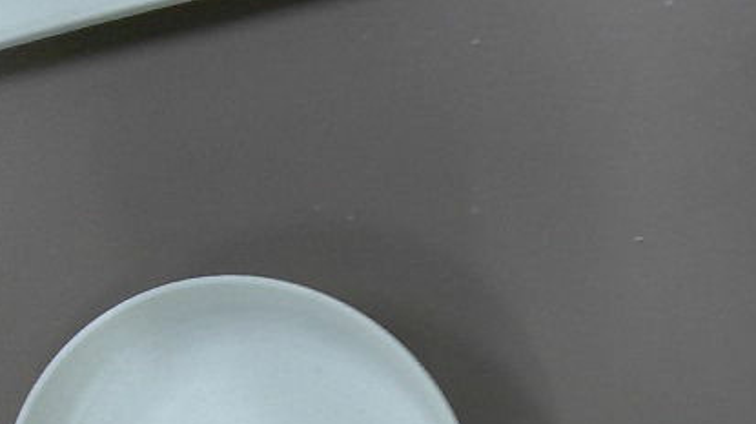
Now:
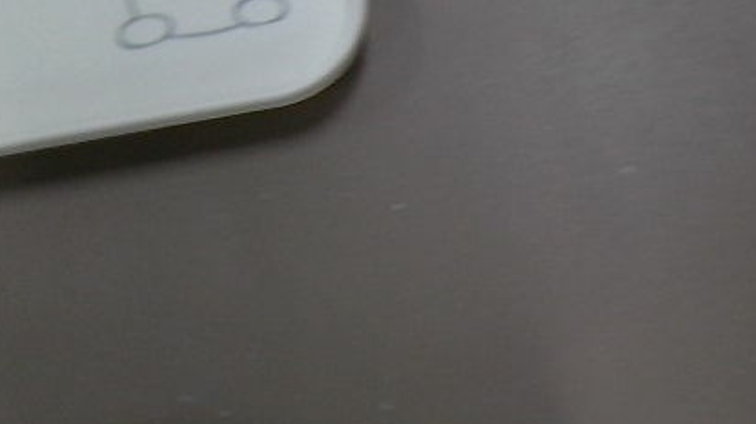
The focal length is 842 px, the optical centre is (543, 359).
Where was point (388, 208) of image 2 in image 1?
[464, 44]
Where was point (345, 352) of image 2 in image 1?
[435, 167]
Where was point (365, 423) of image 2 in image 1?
[454, 224]
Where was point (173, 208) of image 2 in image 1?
[292, 51]
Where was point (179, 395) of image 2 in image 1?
[310, 205]
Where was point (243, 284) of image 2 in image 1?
[352, 114]
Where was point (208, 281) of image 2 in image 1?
[324, 112]
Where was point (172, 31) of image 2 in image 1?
out of view
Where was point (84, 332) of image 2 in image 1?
[233, 156]
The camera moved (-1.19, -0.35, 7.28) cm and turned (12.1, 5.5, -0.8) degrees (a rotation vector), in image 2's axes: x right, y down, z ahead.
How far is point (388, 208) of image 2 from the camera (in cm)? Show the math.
Same point in image 1: (464, 44)
Lens distortion: small
Without the rotation = (464, 44) rotated by (-12.1, -5.5, 0.8) degrees = (391, 230)
Disparity in y = 230 - 208 = 22 px
Pixels from centre = 230 - 359 = -129 px
Depth = (focal length * move down - pixels from centre * move ahead) / disparity = (842 * (-0.35) - (-129) * 7.28) / 22 = (-294.7 - (-939.12)) / 22 = 644.42 / 22 = 29.3 cm
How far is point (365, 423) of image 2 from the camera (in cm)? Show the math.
Same point in image 1: (454, 224)
Lens distortion: small
Without the rotation = (454, 224) rotated by (-12.1, -5.5, 0.8) degrees = (373, 401)
Disparity in y = 401 - 423 = -22 px
Pixels from centre = 401 - 359 = 42 px
Depth = (focal length * move down - pixels from centre * move ahead) / disparity = (842 * (-0.35) - 42 * 7.28) / (-22) = (-294.7 - 305.76) / (-22) = -600.46 / (-22) = 27.3 cm
